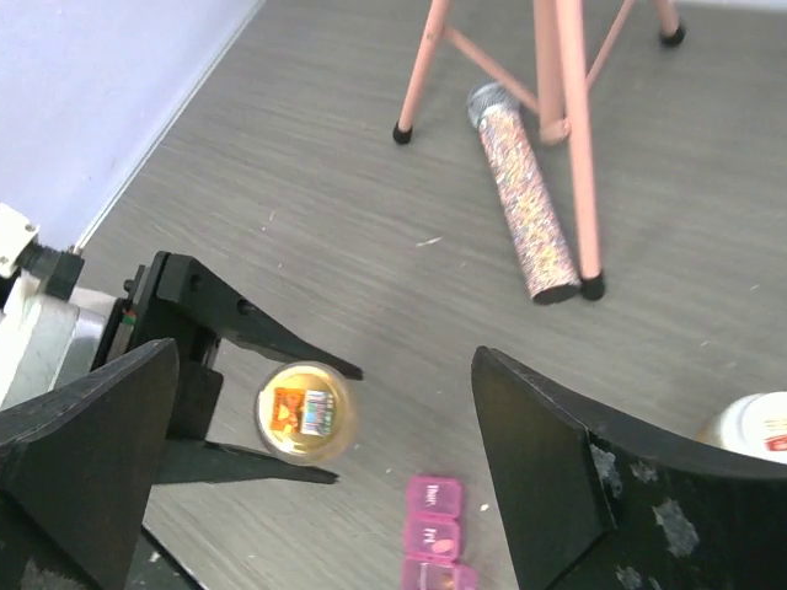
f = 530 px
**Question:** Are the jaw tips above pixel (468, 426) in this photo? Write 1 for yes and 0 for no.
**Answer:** 1

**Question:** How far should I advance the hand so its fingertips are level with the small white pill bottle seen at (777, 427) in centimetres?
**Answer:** about 4.0 cm

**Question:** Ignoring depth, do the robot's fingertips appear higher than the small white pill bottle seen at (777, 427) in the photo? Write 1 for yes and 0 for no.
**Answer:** 1

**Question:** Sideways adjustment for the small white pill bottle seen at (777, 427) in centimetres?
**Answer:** right 23.4 cm

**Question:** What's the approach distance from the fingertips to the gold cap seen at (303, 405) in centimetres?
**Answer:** about 2.6 cm

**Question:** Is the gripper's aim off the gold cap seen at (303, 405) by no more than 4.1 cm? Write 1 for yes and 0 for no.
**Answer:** 0

